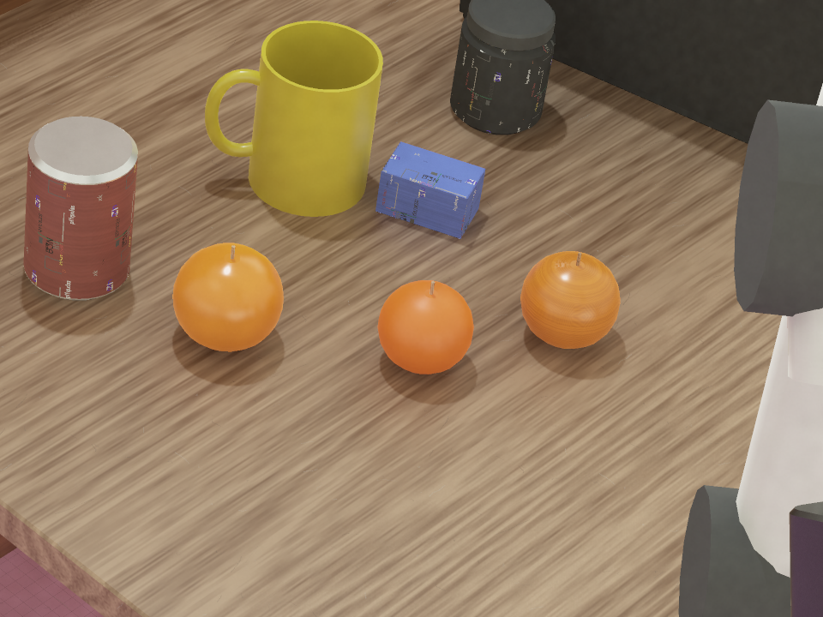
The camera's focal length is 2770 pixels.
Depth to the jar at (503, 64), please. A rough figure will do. 208 cm.
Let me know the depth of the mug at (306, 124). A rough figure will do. 197 cm.
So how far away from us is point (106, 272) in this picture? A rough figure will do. 191 cm.
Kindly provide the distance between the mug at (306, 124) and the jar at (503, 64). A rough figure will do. 19 cm.
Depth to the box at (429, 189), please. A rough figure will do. 201 cm.
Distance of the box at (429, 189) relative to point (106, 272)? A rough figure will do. 25 cm.
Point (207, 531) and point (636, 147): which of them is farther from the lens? Point (636, 147).
